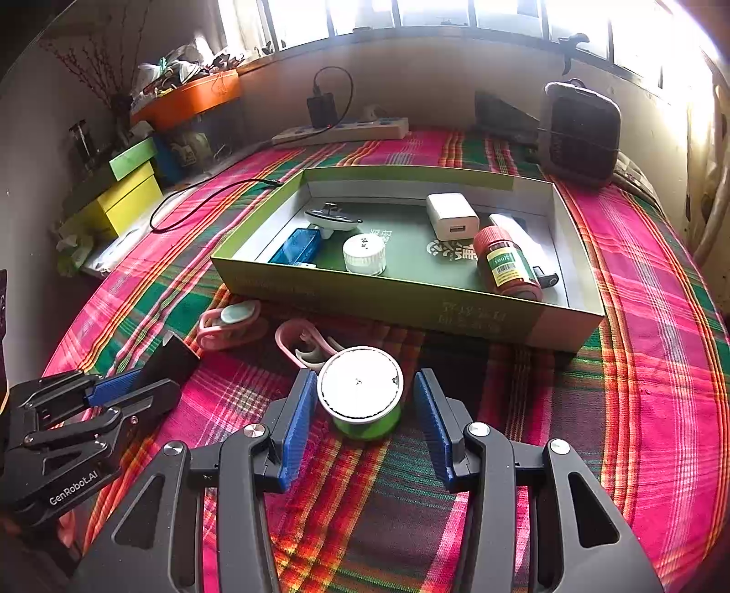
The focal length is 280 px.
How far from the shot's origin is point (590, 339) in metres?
0.129

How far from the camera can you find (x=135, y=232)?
0.361m

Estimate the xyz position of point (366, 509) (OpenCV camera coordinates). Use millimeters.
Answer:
(1, 87, 97)

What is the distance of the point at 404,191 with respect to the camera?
0.801 ft

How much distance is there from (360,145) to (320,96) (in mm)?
136

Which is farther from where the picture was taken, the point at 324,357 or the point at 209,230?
the point at 209,230

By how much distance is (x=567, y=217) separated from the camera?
0.517ft

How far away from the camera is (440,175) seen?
0.723 ft

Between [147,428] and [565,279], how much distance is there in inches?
11.77

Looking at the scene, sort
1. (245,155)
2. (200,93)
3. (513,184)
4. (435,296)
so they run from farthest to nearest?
1. (245,155)
2. (200,93)
3. (513,184)
4. (435,296)

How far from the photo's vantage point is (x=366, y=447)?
11.7cm

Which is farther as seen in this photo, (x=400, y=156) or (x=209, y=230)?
(x=400, y=156)

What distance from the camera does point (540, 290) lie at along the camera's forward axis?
12.6cm

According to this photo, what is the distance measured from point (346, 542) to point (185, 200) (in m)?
0.504

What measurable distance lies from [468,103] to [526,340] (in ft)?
1.593

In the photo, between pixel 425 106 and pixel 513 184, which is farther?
pixel 425 106

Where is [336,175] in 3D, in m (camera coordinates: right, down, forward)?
(-0.027, -0.129, 0.254)

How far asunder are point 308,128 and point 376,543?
595mm

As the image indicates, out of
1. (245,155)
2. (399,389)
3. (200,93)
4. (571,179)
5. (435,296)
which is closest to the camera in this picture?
(399,389)

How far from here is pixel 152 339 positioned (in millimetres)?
182

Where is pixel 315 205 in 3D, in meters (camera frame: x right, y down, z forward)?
(-0.048, -0.102, 0.268)

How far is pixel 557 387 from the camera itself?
0.117 metres

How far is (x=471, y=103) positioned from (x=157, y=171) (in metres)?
0.668
